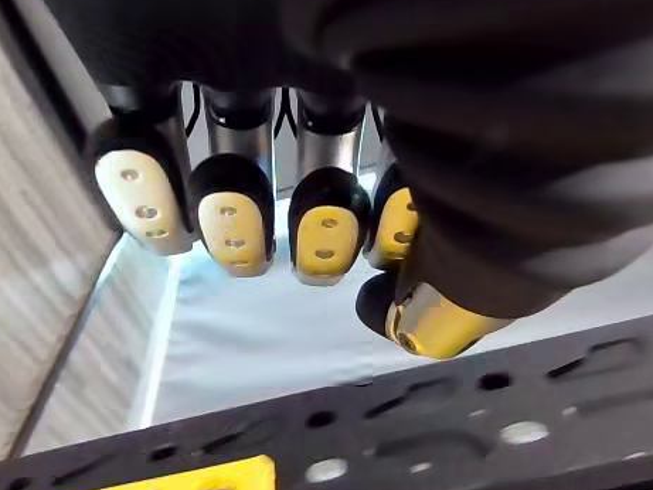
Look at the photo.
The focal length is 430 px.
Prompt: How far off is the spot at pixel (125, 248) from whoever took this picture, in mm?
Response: 1356 mm, roughly.

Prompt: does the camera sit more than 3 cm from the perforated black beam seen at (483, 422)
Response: yes

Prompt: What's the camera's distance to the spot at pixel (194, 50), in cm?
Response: Around 7.6 cm.

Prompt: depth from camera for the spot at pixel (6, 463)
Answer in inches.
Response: The spot at pixel (6, 463) sits about 3.8 in away.

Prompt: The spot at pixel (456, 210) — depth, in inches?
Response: It's about 2.9 in away.

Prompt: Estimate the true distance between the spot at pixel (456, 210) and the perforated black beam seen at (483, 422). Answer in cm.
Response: Approximately 3.8 cm.

